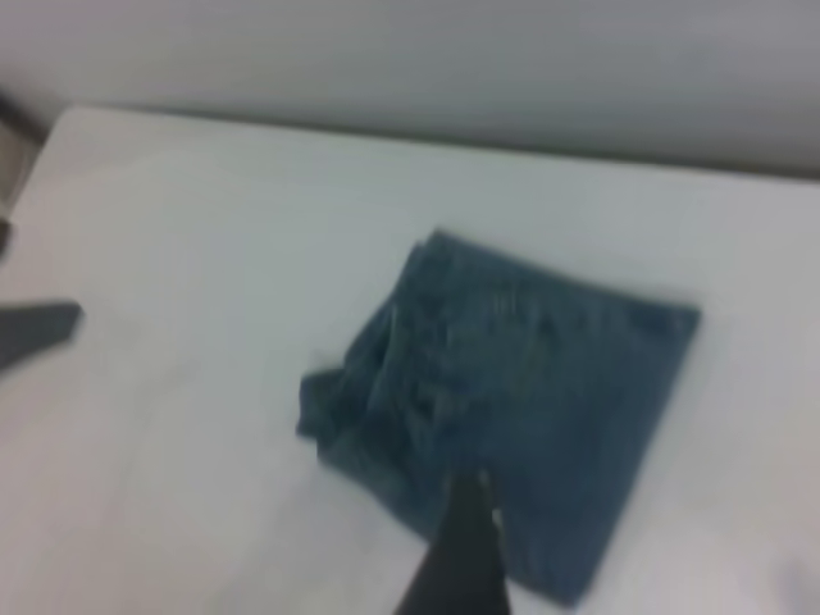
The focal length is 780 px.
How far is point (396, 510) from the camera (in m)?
0.624
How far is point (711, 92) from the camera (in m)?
0.594
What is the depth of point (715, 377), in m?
0.559
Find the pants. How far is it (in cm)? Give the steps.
Pixel: (511, 396)
Edges: (354, 341), (641, 462)
Span in the image = √((641 - 354)² + (462 - 341)²) = 311 px
Physical span ≈ 26.3 cm
Distance from the camera = focal length · physical span / span in the image = 780 · 26.3 / 311 = 66.0 cm
